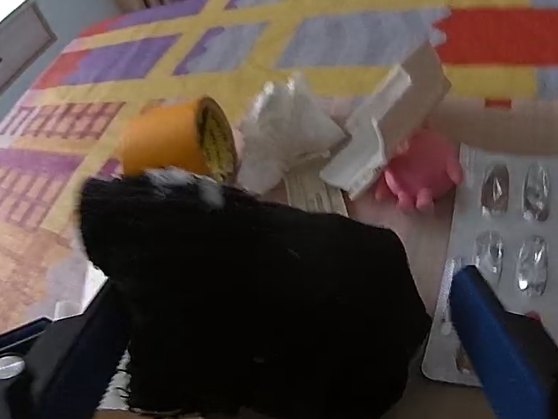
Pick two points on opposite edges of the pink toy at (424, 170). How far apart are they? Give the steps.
True size ~ 3.3 cm
Endpoints: (396, 205), (451, 140)
Size in the image = sqrt((451 - 396)**2 + (205 - 140)**2) = 85 px
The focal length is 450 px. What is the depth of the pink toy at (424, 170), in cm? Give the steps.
Depth = focal length * true size / size in the image = 450 * 3.3 / 85 = 17.5 cm
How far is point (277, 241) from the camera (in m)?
0.107
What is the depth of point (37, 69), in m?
1.417
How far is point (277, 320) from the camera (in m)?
0.101
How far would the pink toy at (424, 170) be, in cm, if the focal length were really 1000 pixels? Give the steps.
Depth = focal length * true size / size in the image = 1000 * 3.3 / 85 = 38.8 cm
